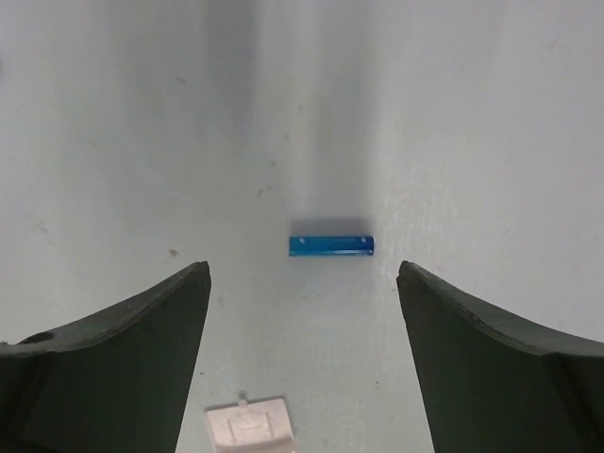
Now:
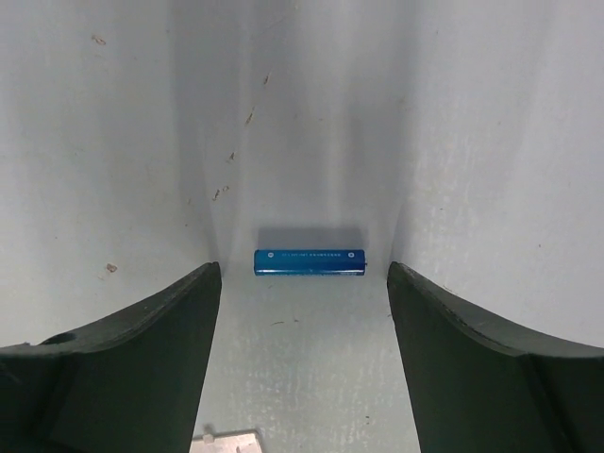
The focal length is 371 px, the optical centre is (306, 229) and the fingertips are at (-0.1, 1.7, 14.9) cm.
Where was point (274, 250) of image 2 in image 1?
[304, 236]
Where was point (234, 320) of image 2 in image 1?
[269, 295]
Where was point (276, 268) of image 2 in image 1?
[305, 250]
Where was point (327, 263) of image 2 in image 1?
[344, 247]
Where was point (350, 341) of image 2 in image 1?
[362, 313]
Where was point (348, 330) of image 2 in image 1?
[361, 304]
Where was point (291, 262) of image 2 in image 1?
[317, 246]
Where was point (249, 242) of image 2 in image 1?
[284, 229]
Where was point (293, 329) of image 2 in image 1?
[316, 304]
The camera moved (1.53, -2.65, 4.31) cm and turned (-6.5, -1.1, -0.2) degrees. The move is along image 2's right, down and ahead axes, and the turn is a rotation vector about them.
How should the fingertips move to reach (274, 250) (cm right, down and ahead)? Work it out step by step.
Match in image 1: (304, 236)
Lens distortion: small
Corrected for the turn = (304, 236) rotated by (6.5, 1.1, 0.2) degrees = (311, 194)
Shift in y = 194 - 250 = -56 px
Pixels from centre = 194 - 229 = -35 px
Depth = (focal length · move down - pixels from centre · move ahead) / shift = (371 · (-2.65) - (-35) · 4.31) / (-56) = (-983.15 - (-150.85)) / (-56) = -832.3 / (-56) = 14.9 cm
Right of the camera = (x - centre x) · depth / focal length = (274 - 306) · 14.9 / 371 = -1.3 cm
Down from the camera = (y - centre y) · depth / focal length = (250 - 229) · 14.9 / 371 = 0.8 cm
Offset = (right, down, depth) - fingertips = (-1.3, 0.8, 14.9) - (-0.1, 1.7, 14.9) = (-1.2, -0.9, 0.0) cm
Would closing now pinch that exact spot? maybe
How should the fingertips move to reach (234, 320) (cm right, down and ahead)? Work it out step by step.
Match in image 1: (269, 295)
Lens distortion: small
Corrected for the turn = (269, 295) rotated by (6.5, 1.1, 0.2) degrees = (276, 252)
Shift in y = 252 - 320 = -68 px
Pixels from centre = 252 - 229 = 23 px
Depth = (focal length · move down - pixels from centre · move ahead) / shift = (371 · (-2.65) - 23 · 4.31) / (-68) = (-983.15 - 99.13) / (-68) = -1082.28 / (-68) = 15.9 cm
Right of the camera = (x - centre x) · depth / focal length = (234 - 306) · 15.9 / 371 = -3.1 cm
Down from the camera = (y - centre y) · depth / focal length = (320 - 229) · 15.9 / 371 = 3.9 cm
Offset = (right, down, depth) - fingertips = (-3.1, 3.9, 15.9) - (-0.1, 1.7, 14.9) = (-3.0, 2.2, 1.0) cm
Would closing now pinch that exact spot? no
